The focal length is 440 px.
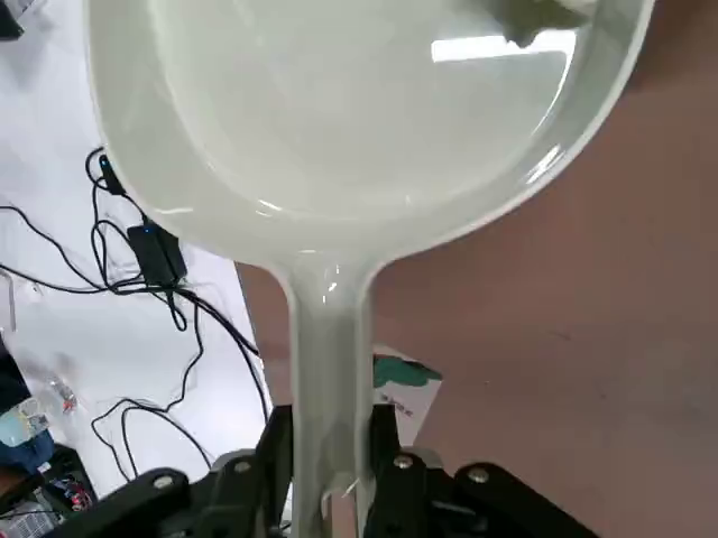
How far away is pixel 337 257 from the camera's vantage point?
163mm

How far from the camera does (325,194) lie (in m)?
0.205

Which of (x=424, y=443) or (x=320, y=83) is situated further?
(x=424, y=443)

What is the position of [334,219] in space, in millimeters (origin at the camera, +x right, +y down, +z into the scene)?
(-12, -24, 200)

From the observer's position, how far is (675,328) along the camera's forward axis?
37.2 centimetres

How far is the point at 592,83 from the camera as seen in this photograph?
0.157m

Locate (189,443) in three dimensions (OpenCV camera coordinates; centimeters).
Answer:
(-29.8, 30.0, 75.1)

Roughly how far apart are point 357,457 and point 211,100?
0.172 meters

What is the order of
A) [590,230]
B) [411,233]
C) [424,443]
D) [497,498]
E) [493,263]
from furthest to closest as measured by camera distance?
[424,443] > [493,263] > [590,230] > [411,233] > [497,498]

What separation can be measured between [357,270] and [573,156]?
83 millimetres

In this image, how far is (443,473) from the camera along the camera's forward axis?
4.39 inches

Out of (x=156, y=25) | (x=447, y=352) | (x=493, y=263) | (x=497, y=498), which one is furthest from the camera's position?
(x=447, y=352)

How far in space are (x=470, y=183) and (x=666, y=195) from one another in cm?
24.7

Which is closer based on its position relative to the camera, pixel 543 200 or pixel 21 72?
pixel 543 200

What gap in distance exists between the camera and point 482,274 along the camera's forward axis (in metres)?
0.426

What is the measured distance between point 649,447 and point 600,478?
0.205 feet

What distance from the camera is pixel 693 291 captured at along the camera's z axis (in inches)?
14.04

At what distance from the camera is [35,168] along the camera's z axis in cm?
65.6

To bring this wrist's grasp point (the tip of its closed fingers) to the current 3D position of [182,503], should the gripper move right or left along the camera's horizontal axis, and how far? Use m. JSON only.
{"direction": "left", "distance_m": 0.033}

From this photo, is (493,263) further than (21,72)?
No

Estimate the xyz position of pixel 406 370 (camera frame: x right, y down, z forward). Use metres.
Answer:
(0.054, 0.116, 0.505)

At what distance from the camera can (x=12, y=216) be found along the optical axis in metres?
0.725

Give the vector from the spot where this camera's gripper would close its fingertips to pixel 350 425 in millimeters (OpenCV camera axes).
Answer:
(5, -3, -12)

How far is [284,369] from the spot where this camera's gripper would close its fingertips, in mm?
452

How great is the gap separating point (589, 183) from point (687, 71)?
96mm

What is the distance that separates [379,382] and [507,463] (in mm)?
171

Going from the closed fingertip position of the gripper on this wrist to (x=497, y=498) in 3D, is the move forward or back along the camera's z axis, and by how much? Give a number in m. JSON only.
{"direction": "back", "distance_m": 0.063}
